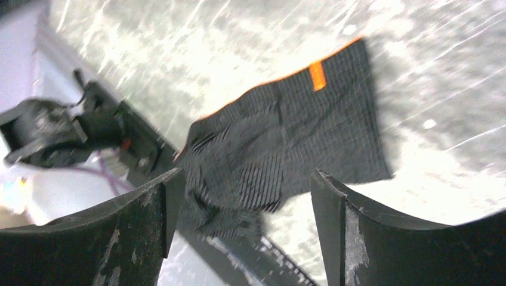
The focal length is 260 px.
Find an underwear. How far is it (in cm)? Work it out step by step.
Pixel: (298, 127)
Edges: (251, 88), (297, 194)
Size in the image = √((297 − 251)² + (194 − 88)²) = 116 px
Actual size ≈ 13.3 cm
Distance = focal length × actual size / size in the image = 260 × 13.3 / 116 = 29.8 cm
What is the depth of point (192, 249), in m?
0.417
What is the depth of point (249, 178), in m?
0.313
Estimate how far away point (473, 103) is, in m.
0.209
